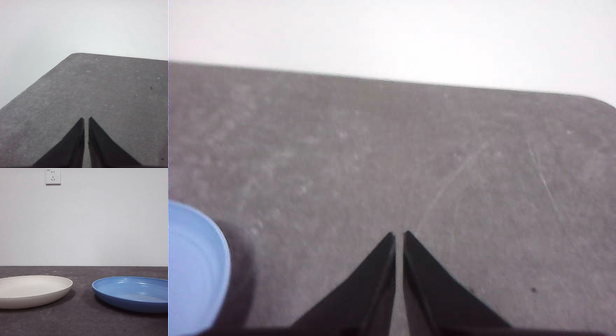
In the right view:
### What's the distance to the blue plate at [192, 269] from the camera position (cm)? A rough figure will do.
~24 centimeters.

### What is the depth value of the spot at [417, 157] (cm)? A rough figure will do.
~43 centimeters.

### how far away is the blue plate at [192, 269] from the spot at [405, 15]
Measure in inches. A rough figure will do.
~22 inches.

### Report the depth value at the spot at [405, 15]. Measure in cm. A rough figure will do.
~61 centimeters.

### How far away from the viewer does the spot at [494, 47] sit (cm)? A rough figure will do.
~65 centimeters.

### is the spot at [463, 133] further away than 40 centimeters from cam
Yes.

